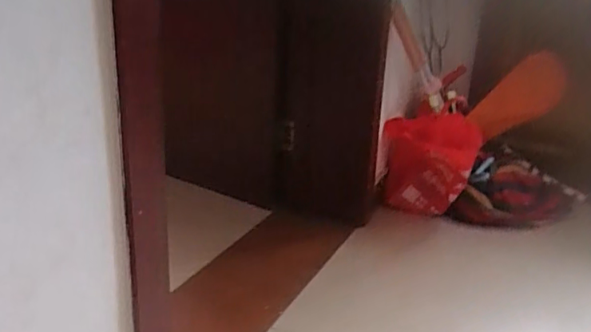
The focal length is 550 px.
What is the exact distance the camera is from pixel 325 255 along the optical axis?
1.521 meters

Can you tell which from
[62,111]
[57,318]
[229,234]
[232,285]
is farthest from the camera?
[229,234]

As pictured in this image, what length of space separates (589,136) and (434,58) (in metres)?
0.590

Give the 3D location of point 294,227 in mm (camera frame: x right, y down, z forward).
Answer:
(-3, 178, 1587)

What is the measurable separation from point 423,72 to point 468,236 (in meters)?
0.610

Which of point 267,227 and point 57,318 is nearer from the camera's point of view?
point 57,318

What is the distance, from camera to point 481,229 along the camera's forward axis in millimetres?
1784

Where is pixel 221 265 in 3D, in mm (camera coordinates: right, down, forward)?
(-189, 254, 1410)

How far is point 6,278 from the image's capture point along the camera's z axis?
57.6cm

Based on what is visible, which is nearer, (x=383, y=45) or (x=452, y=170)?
(x=383, y=45)

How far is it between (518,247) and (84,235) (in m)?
1.395

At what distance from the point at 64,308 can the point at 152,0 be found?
0.389 metres

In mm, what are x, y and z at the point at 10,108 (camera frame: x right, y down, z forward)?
(-277, -56, 537)

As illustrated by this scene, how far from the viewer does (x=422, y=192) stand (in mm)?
1842

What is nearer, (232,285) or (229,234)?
(232,285)

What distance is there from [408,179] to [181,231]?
2.514 feet

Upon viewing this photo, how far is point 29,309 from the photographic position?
61.5cm

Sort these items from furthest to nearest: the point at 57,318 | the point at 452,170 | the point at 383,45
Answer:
the point at 452,170
the point at 383,45
the point at 57,318

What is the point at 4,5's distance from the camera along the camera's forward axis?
414 millimetres

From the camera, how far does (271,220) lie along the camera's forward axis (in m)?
1.640

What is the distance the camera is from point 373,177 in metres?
1.910

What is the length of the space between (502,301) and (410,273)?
259 mm

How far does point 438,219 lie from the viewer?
1844mm
